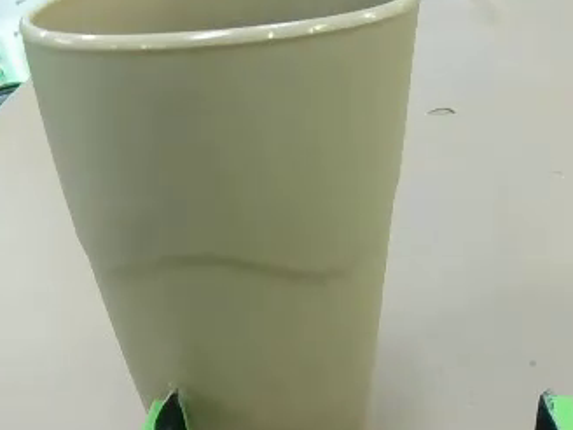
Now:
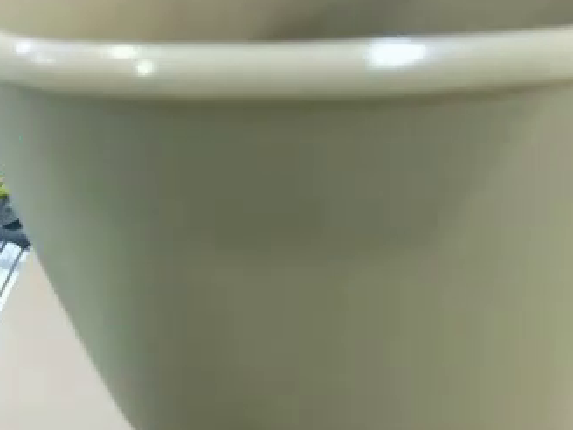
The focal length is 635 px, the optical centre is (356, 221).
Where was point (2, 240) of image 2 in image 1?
out of view
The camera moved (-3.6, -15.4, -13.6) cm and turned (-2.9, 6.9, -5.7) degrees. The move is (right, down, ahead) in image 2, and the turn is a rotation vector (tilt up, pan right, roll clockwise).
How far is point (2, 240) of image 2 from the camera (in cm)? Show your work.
Same point in image 1: out of view, so can't triangulate
Depth by eye ≈ 70.2 cm
